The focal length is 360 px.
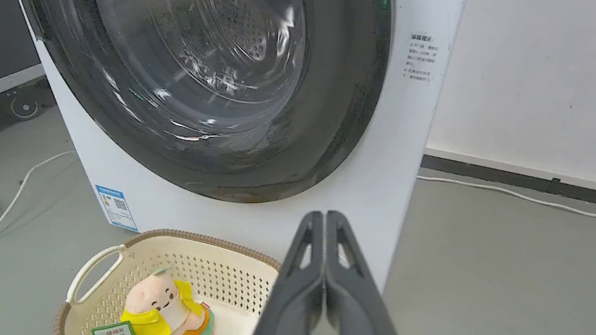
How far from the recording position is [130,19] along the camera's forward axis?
0.526 metres

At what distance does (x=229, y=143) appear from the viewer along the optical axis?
50.9 cm

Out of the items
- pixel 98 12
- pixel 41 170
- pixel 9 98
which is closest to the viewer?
pixel 98 12

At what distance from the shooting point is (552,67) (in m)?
0.789

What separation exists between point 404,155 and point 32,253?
79.6 cm

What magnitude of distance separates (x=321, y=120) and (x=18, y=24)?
119.5 cm

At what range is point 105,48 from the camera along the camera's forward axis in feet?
1.733

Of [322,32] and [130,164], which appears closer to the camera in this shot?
[322,32]

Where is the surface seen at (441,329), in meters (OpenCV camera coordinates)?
(0.264, 0.296, 0.616)

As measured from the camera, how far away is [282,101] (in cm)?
48.1

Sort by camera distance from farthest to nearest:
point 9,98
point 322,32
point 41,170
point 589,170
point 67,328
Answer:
point 9,98 > point 41,170 > point 589,170 > point 67,328 > point 322,32

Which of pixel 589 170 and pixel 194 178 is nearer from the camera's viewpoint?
pixel 194 178

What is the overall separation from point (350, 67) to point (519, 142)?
73.9 cm

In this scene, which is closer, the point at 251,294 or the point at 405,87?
the point at 405,87

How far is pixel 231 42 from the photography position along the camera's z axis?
50.0cm

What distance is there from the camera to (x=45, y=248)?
77.7 cm

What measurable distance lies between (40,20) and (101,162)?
25.8 centimetres

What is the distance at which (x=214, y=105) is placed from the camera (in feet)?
1.815

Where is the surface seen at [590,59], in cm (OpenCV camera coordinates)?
(63.7, -23.8, 75.2)

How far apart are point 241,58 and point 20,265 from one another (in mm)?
653

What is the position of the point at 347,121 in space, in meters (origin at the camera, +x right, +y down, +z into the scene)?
(0.055, -0.051, 0.399)

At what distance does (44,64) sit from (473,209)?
37.26 inches

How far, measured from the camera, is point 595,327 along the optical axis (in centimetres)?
61.0
